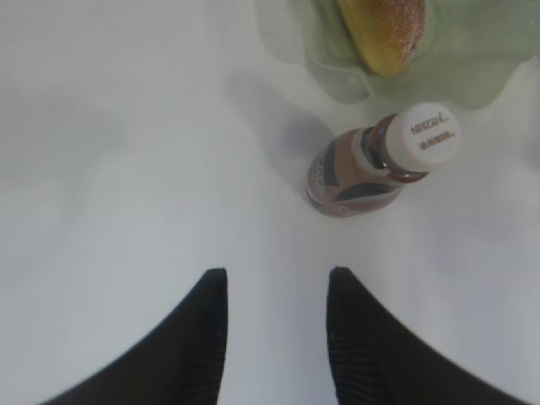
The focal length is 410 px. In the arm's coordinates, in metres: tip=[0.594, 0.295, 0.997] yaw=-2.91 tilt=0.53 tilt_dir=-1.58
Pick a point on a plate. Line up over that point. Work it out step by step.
Plate: at (472, 59)
Going straight down, the gripper lands at: (236, 266)
Gap right in the image ≈ 0.204 m
Gap up in the image ≈ 0.182 m
Image right, in the arm's axes = (cos(yaw), sin(yaw)) = (cos(-2.91), sin(-2.91)) = (-0.973, -0.230)
Image up, in the arm's axes = (-sin(yaw), cos(yaw)) = (0.230, -0.973)
Move = gap right × image right + gap up × image up = 0.204 × (-0.973, -0.230) + 0.182 × (0.230, -0.973) = (-0.157, -0.224) m
New position = tip + move = (0.594, 0.295) + (-0.157, -0.224) = (0.437, 0.071) m
Distance to move = √((-0.157)² + (-0.224)²) = 0.274 m
Lined up before moving (within 0.02 m)? 0.274 ≥ 0.02, so no
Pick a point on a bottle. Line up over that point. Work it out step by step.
Bottle: at (380, 164)
Going straight down, the gripper lands at: (236, 266)
Gap right in the image ≈ 0.068 m
Gap up in the image ≈ 0.059 m
Image right, in the arm's axes = (cos(yaw), sin(yaw)) = (cos(-2.91), sin(-2.91)) = (-0.973, -0.230)
Image up, in the arm's axes = (-sin(yaw), cos(yaw)) = (0.230, -0.973)
Move = gap right × image right + gap up × image up = 0.068 × (-0.973, -0.230) + 0.059 × (0.230, -0.973) = (-0.053, -0.073) m
New position = tip + move = (0.594, 0.295) + (-0.053, -0.073) = (0.541, 0.222) m
Distance to move = √((-0.053)² + (-0.073)²) = 0.090 m
Lined up before moving (within 0.02 m)? 0.090 ≥ 0.02, so no
